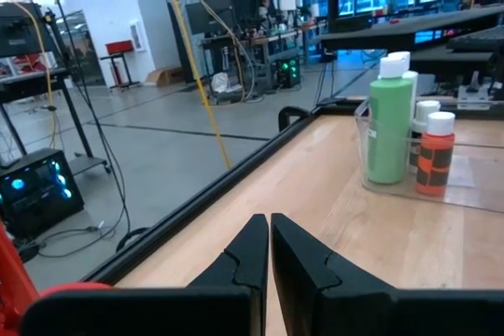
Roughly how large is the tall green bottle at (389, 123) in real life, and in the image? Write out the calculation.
True size ≈ 16.3 cm
Edges: (386, 183), (393, 56)
Size in the image = √((393 − 386)² + (183 − 56)²) = 127 px
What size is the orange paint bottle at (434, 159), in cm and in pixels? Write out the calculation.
True size ≈ 10.1 cm
Edges: (429, 194), (442, 112)
Size in the image = √((442 − 429)² + (194 − 112)²) = 83 px
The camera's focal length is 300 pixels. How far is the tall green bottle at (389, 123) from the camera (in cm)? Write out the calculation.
Distance = focal length × true size / size in the image = 300 × 16.3 / 127 = 38.5 cm
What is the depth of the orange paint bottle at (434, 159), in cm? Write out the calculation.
Distance = focal length × true size / size in the image = 300 × 10.1 / 83 = 36.5 cm
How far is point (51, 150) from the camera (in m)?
2.229
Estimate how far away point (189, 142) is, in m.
3.236
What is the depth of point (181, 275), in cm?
32.9
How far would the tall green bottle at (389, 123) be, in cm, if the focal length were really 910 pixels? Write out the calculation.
Distance = focal length × true size / size in the image = 910 × 16.3 / 127 = 116.8 cm
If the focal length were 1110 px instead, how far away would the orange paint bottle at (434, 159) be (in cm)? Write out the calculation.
Distance = focal length × true size / size in the image = 1110 × 10.1 / 83 = 135.1 cm
